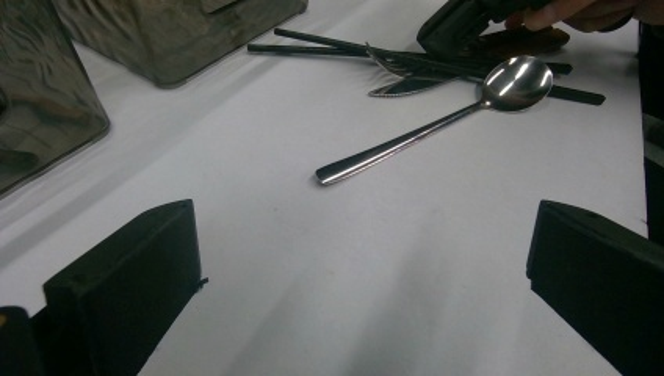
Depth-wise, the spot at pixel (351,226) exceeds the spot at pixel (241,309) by 0.029 m.
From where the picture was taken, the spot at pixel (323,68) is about 0.235 m away.
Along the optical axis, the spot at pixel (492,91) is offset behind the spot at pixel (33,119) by 0.085 m.
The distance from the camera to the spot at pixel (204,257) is 0.141 m.
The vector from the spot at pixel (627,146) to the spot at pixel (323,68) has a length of 0.207 m.
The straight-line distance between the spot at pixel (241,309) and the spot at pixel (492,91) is 0.206 m.
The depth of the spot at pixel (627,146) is 0.220 m.
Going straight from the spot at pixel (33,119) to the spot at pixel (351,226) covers 0.144 m.
